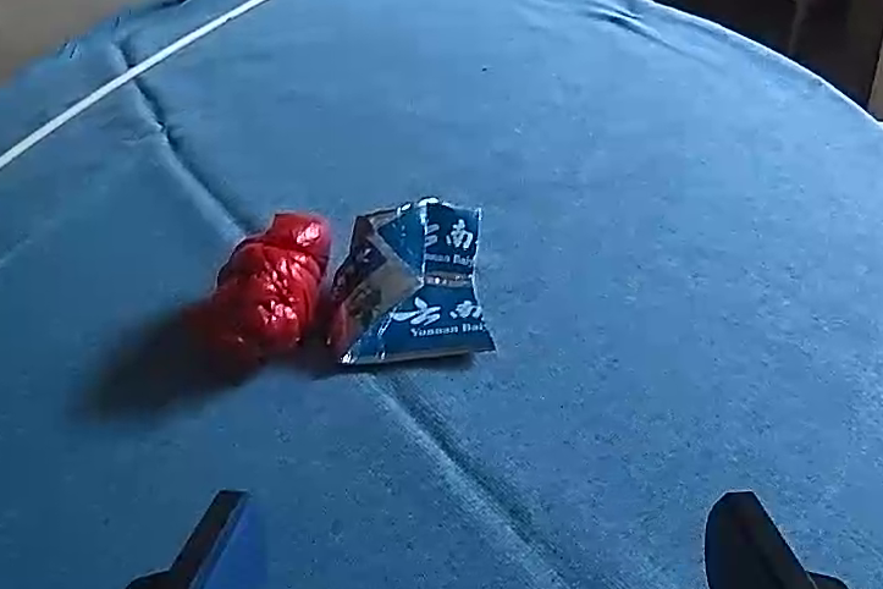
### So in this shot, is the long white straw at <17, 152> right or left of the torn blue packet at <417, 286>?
left

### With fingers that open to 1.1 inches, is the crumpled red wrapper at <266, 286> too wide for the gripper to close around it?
yes

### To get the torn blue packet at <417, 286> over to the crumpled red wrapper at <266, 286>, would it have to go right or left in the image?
left

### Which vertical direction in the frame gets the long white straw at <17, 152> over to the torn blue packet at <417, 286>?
down

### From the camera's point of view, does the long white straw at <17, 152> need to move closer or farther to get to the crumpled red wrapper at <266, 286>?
closer

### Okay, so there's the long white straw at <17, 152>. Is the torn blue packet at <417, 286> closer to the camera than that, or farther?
closer

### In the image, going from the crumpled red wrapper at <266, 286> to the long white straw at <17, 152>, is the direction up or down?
up

